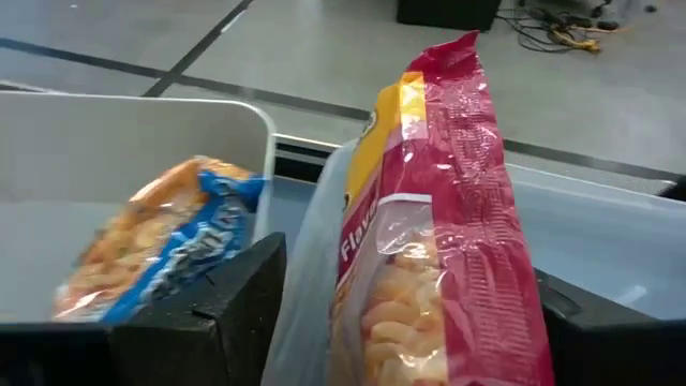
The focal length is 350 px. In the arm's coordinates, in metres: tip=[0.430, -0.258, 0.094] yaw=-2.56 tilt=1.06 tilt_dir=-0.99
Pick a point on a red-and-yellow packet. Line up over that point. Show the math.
Red-and-yellow packet: pixel (430, 214)
Going straight down, the gripper lands at: (374, 249)
Gap right in the picture ≈ 0.008 m
Gap up in the picture ≈ -0.011 m, after correcting for the viewing angle (in raw pixels, the point is above the landing spot)
Picture right, in the arm's axes = (cos(yaw), sin(yaw)) = (cos(-2.56), sin(-2.56)) = (-0.836, -0.549)
Picture up, in the arm's axes = (-sin(yaw), cos(yaw)) = (0.549, -0.836)
Move = gap right * picture right + gap up * picture up = 0.008 * (-0.836, -0.549) + (-0.011) * (0.549, -0.836) = (-0.013, 0.005) m
Target = tip + move = (0.430, -0.258) + (-0.013, 0.005) = (0.417, -0.253) m
Distance to move = sqrt((-0.013)^2 + 0.005^2) = 0.014 m
Lined up already (within 0.02 m)? 0.014 < 0.02, so yes
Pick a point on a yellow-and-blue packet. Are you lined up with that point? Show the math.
Yellow-and-blue packet: pixel (161, 247)
Going straight down, the gripper lands at: (374, 249)
Gap right in the picture ≈ -0.068 m
Gap up in the picture ≈ 0.002 m
Picture right, in the arm's axes = (cos(yaw), sin(yaw)) = (cos(-2.56), sin(-2.56)) = (-0.836, -0.549)
Picture up, in the arm's axes = (-sin(yaw), cos(yaw)) = (0.549, -0.836)
Move = gap right * picture right + gap up * picture up = -0.068 * (-0.836, -0.549) + 0.002 * (0.549, -0.836) = (0.058, 0.036) m
Target = tip + move = (0.430, -0.258) + (0.058, 0.036) = (0.488, -0.222) m
Distance to move = sqrt(0.058^2 + 0.036^2) = 0.068 m
Lined up (within 0.02 m)? 0.068 >= 0.02, so no
